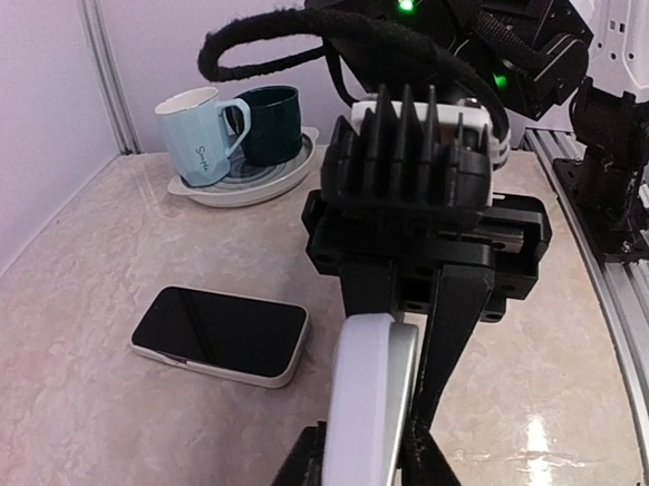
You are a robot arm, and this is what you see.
Operator: Would the test x > width / 2 evaluate to true for the mug seen at column 199, row 141?
A. yes B. no
Robot: B. no
Operator: If the screen darkens row by row starting at the bottom, which of the phone seen at column 243, row 340 or the mug seen at column 199, row 141 goes dark first?
A. the mug B. the phone
Robot: B. the phone
Operator: With one ping from a sonar on the camera, would it pick up the echo off the mug seen at column 199, row 141 after the one off the phone seen at column 243, row 340?
A. yes B. no
Robot: A. yes
